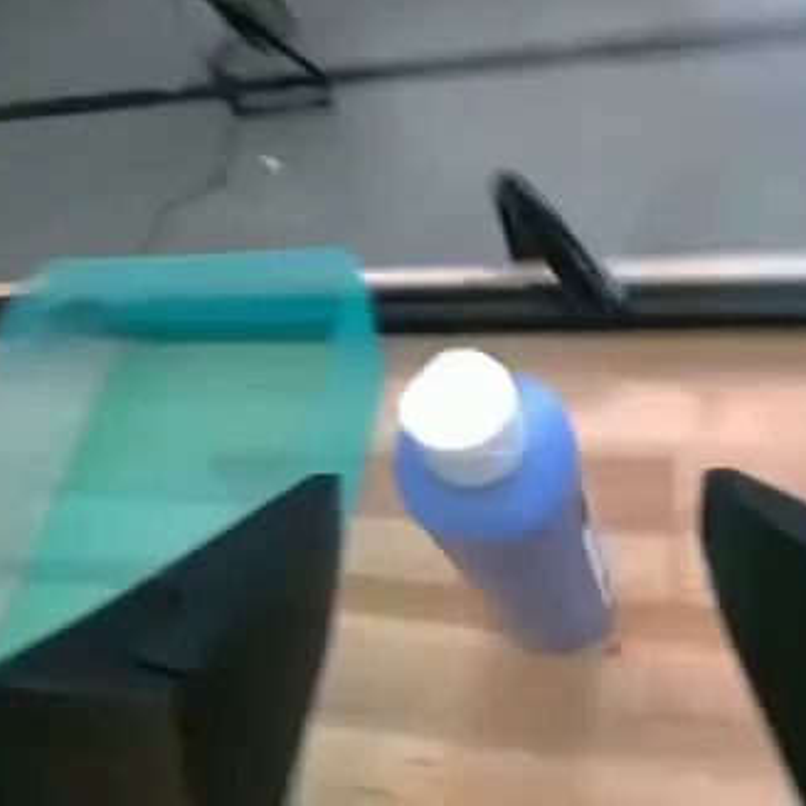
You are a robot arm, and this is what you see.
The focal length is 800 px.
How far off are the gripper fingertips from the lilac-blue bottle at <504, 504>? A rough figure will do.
9 centimeters.
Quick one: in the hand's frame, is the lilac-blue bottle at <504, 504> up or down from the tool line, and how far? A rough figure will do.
Down by 5 centimeters.
